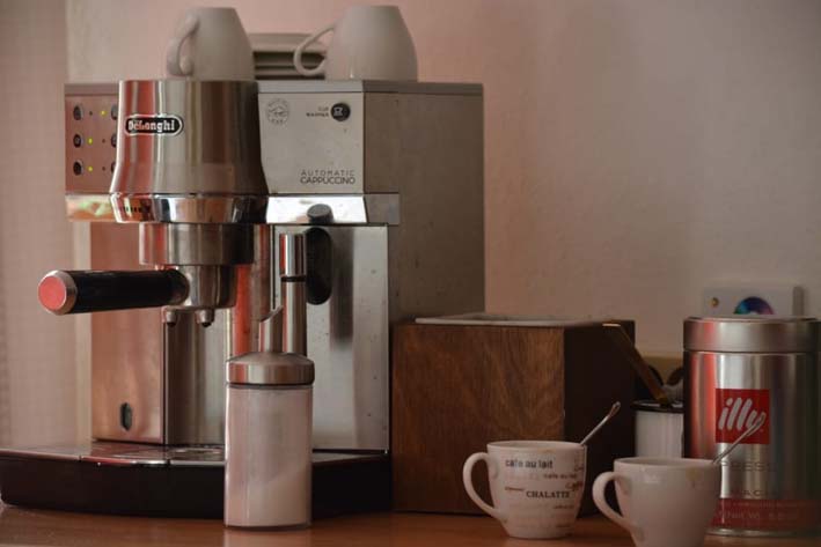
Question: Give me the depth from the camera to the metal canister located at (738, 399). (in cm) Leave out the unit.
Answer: 145.0

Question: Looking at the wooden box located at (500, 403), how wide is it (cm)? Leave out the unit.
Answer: 16.8

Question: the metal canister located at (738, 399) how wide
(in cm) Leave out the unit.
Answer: 8.8

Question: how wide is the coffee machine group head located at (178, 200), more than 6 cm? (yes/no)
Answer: yes

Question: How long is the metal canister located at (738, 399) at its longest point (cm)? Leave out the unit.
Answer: 14.3

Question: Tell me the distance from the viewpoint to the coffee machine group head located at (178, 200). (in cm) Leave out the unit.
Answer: 153.2

